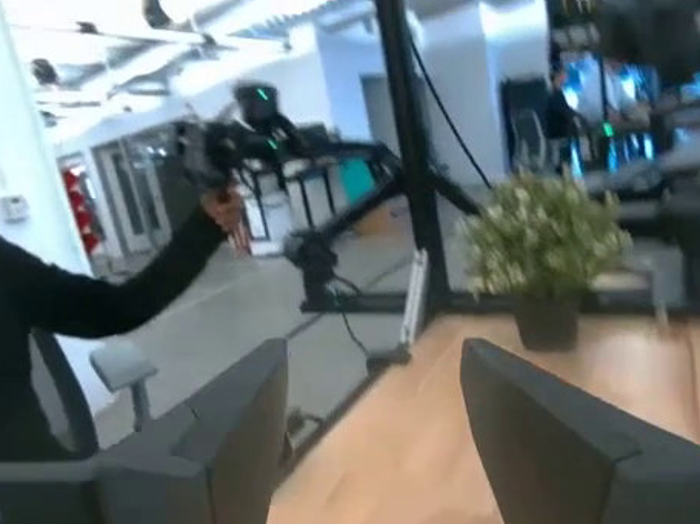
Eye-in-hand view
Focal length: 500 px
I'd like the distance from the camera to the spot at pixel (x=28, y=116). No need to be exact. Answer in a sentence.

The camera depth at the spot at pixel (x=28, y=116) is 2.4 m.

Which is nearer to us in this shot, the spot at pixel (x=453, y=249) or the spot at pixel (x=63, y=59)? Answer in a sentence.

Of the spot at pixel (x=453, y=249) and the spot at pixel (x=63, y=59), the camera is closer to the spot at pixel (x=453, y=249).

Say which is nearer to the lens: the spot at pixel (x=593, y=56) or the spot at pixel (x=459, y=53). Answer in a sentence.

Comparing the spot at pixel (x=593, y=56) and the spot at pixel (x=459, y=53), the smaller distance from the camera belongs to the spot at pixel (x=593, y=56).

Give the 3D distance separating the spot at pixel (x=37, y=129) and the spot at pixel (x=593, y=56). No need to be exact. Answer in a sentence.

The segment joining the spot at pixel (x=37, y=129) and the spot at pixel (x=593, y=56) has a length of 2.7 m.

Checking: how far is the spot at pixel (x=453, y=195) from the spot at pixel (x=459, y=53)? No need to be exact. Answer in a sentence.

Measured point to point, the spot at pixel (x=453, y=195) and the spot at pixel (x=459, y=53) are 4.3 m apart.

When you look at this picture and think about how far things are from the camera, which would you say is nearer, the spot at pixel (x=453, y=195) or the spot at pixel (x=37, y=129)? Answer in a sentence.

Of the spot at pixel (x=453, y=195) and the spot at pixel (x=37, y=129), the camera is closer to the spot at pixel (x=453, y=195).

